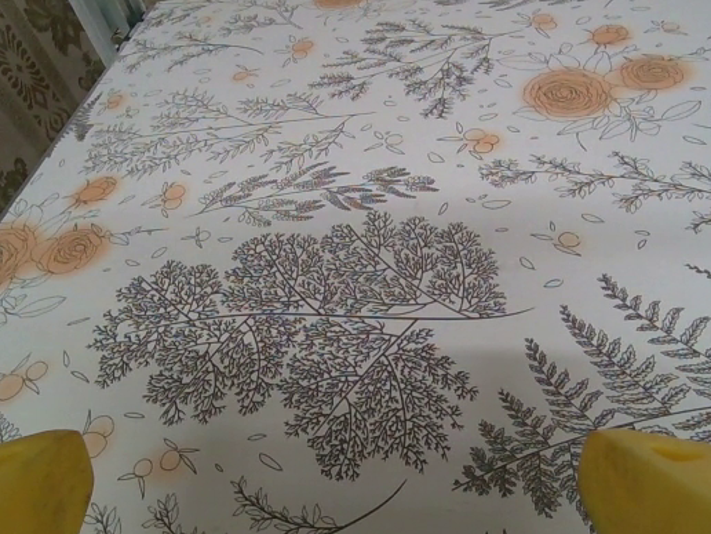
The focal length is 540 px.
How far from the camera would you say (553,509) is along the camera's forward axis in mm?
146

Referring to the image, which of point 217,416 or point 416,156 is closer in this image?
point 217,416

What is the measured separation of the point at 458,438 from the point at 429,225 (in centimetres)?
8.7

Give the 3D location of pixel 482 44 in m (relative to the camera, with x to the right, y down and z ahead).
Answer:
(0.070, -0.123, 0.295)

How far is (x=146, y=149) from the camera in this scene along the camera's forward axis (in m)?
0.282

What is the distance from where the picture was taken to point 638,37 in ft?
0.906

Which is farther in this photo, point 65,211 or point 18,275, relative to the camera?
point 65,211

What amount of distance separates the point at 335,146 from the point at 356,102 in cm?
3.6

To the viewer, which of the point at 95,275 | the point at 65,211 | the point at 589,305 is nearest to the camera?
the point at 589,305

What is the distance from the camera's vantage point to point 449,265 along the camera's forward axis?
0.203 meters

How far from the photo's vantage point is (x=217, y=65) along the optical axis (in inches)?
12.84

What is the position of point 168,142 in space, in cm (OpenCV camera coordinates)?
(-10.0, -6.6, 28.3)

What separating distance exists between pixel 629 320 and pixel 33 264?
0.805 ft

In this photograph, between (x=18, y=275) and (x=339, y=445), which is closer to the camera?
(x=339, y=445)

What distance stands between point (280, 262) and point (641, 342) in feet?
0.432

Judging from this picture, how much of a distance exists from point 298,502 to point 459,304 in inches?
3.32

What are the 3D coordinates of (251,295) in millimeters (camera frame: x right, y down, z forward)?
(-41, 11, 208)

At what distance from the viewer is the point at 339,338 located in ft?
0.623

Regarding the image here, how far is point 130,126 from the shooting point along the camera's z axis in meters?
0.300

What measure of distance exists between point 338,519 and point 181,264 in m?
0.124

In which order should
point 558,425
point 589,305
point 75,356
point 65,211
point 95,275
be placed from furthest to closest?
1. point 65,211
2. point 95,275
3. point 75,356
4. point 589,305
5. point 558,425

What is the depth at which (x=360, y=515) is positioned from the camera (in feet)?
0.500

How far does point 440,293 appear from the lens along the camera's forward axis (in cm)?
19.6
